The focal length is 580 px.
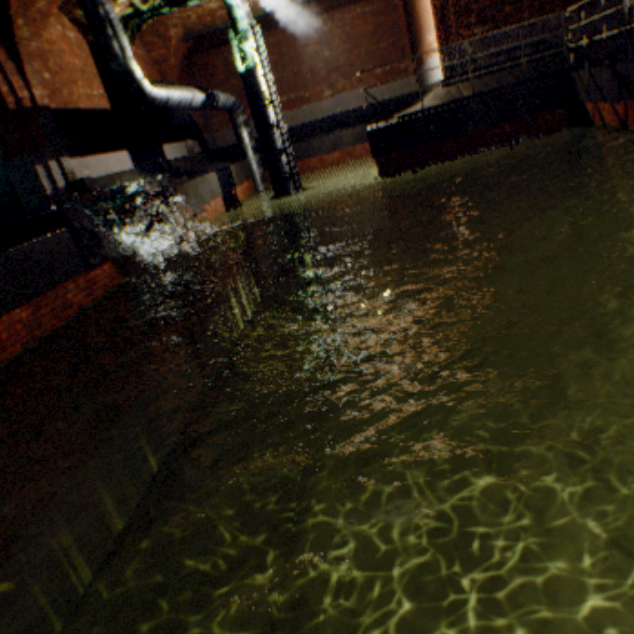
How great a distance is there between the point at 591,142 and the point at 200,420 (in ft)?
36.3

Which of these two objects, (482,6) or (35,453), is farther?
(482,6)

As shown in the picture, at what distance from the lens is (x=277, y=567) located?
8027 millimetres

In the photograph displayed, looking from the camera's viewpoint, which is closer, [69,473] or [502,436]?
[69,473]

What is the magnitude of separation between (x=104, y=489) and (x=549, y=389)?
26.7 ft

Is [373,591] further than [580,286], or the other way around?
[580,286]

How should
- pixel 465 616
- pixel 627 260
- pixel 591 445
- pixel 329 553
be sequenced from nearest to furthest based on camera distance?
pixel 465 616 → pixel 329 553 → pixel 591 445 → pixel 627 260

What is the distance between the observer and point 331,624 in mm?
7025

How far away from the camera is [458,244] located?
16.2m

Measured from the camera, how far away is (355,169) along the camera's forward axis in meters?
25.6

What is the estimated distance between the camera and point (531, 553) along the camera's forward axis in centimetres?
738

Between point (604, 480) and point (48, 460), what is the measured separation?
771cm

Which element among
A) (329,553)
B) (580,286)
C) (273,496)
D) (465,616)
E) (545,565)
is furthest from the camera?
(580,286)

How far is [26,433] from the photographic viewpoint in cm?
720

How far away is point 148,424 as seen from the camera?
10.2m

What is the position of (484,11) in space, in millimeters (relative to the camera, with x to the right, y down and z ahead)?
(4468, -7953, 16542)

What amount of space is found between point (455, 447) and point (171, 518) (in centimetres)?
496

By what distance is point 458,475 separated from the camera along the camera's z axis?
931cm

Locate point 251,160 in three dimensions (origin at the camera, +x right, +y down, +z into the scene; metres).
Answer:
(-2.41, -5.64, 22.71)

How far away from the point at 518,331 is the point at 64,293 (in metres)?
10.1

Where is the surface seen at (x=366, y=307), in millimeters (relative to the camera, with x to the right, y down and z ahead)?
(1529, -168, 18086)

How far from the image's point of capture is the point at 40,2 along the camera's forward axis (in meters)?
13.3

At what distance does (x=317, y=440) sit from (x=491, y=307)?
21.3 ft
